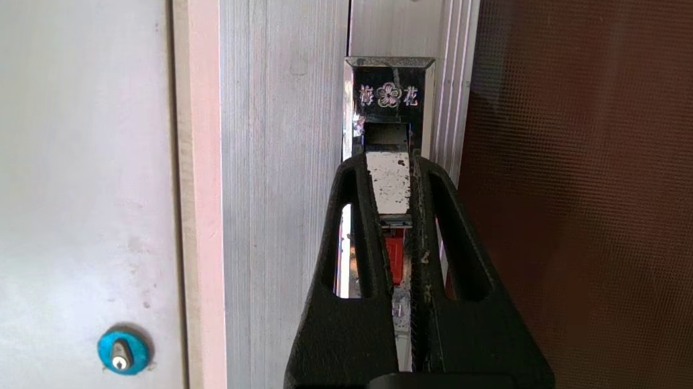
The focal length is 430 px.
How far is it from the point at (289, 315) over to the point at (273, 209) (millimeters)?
42 millimeters

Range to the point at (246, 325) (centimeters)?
17.3 centimeters

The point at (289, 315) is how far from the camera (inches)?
6.7 inches

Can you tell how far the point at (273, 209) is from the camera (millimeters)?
160 millimeters

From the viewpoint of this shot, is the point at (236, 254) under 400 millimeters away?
yes

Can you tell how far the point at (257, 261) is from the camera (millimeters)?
165 millimeters

